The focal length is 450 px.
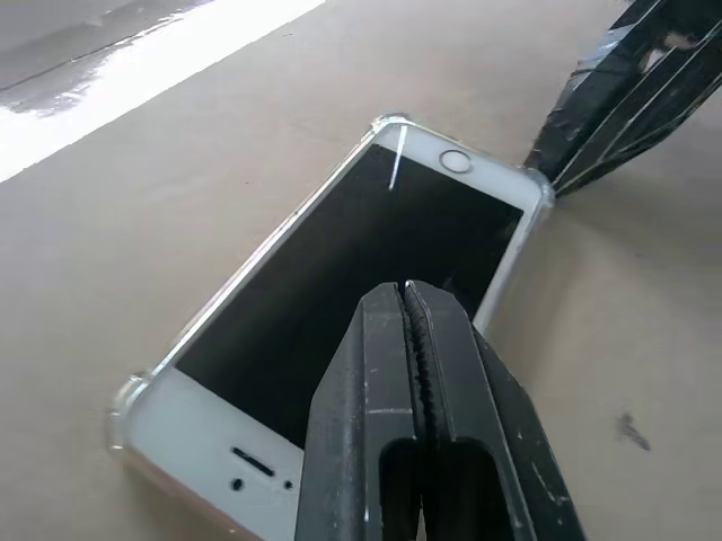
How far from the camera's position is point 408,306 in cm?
8.5

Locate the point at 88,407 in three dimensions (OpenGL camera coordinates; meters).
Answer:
(-0.056, -0.028, -0.090)

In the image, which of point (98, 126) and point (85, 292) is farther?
point (98, 126)

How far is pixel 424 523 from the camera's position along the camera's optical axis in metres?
0.061

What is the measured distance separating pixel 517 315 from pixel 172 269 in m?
0.088

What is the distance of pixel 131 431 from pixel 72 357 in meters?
0.025

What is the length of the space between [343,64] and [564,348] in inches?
4.96

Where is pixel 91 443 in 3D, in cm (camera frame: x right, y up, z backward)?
(-5.3, -3.4, -8.7)

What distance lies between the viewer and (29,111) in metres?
0.136

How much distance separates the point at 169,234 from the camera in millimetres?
115

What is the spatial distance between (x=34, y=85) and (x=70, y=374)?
10.8 cm

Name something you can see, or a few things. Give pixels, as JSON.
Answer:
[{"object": "clear plastic phone case", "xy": [539, 188]}]

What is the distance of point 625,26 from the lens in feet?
0.424

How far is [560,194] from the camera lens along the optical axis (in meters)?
0.134

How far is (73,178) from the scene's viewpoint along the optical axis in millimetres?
123

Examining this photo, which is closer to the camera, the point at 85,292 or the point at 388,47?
the point at 85,292

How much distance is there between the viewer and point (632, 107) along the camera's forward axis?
0.123 metres

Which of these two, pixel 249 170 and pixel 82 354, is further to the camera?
pixel 249 170
